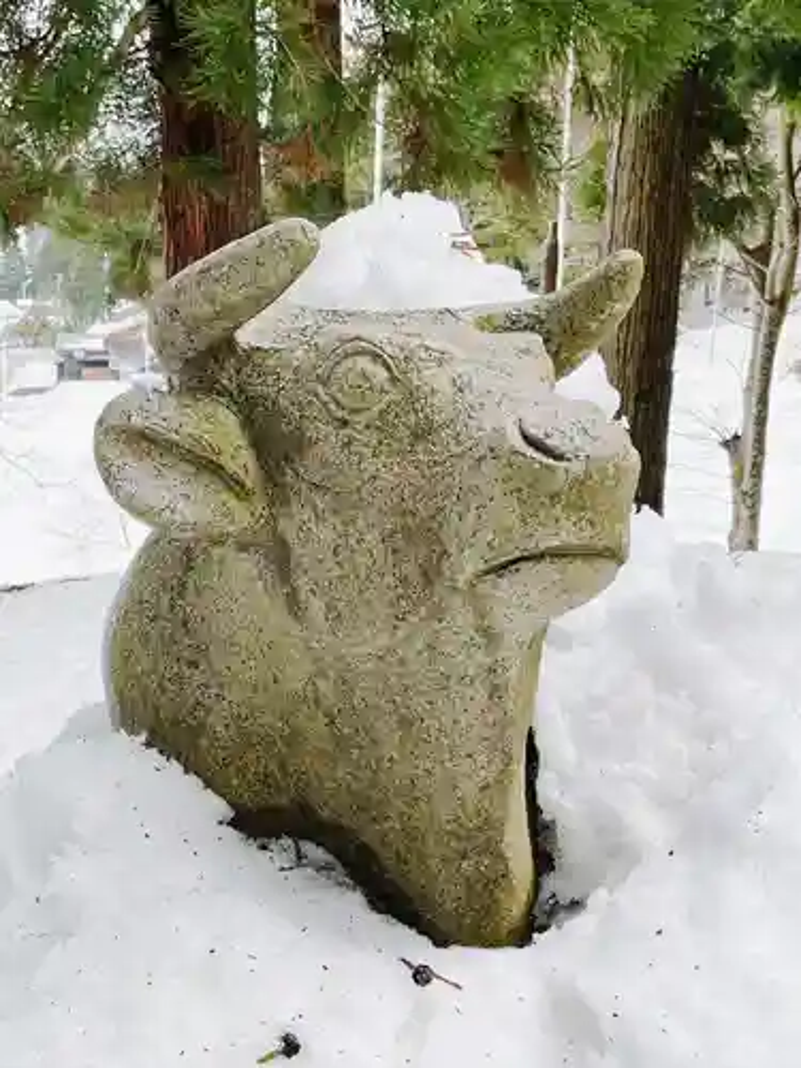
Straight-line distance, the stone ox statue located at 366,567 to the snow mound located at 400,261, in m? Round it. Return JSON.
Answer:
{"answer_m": 0.5}
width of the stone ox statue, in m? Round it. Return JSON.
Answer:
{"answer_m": 0.5}
